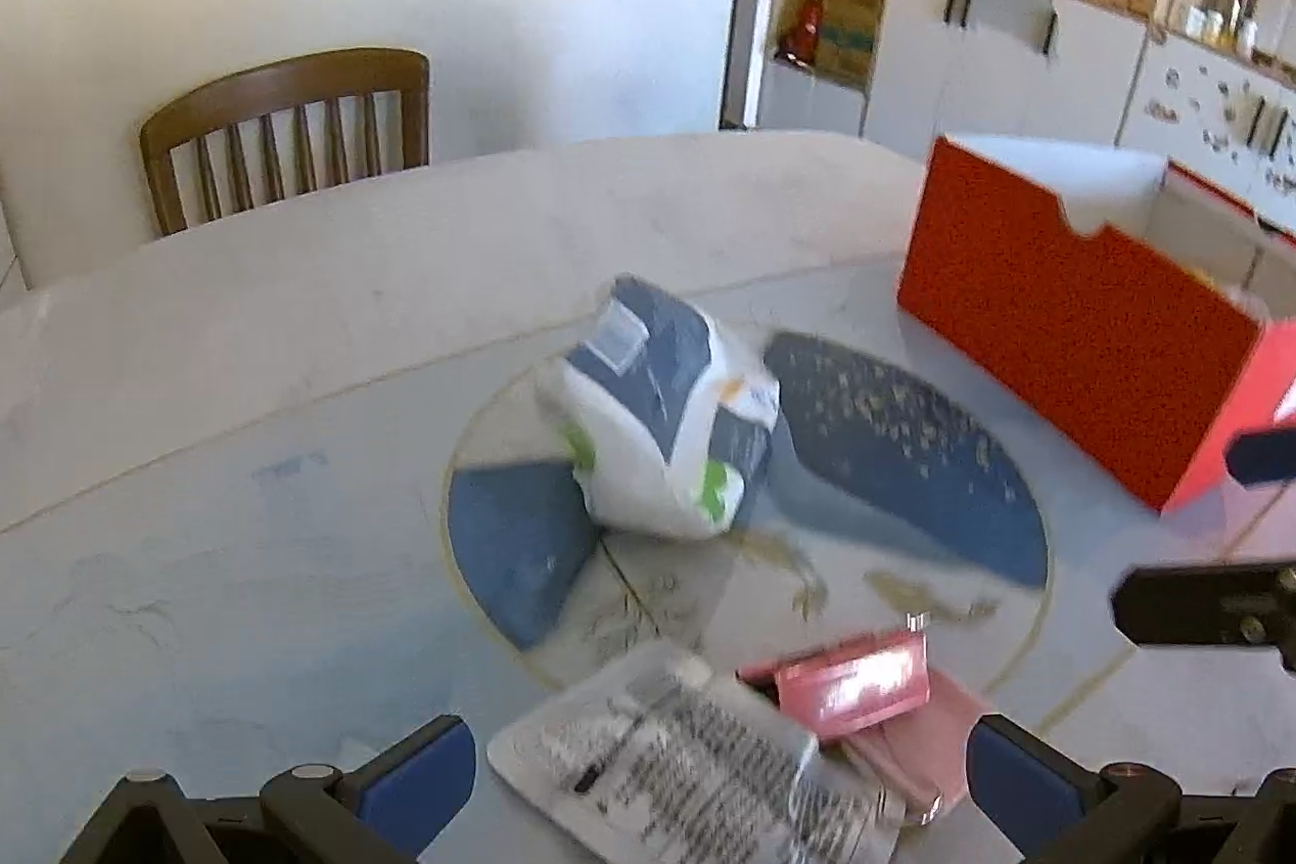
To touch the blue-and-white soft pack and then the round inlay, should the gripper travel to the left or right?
Right.
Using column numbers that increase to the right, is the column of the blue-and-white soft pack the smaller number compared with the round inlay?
Yes.
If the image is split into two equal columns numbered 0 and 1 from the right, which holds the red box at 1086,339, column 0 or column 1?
Column 0.
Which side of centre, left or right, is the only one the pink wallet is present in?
Right.
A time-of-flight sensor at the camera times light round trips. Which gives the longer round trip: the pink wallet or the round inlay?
The round inlay.
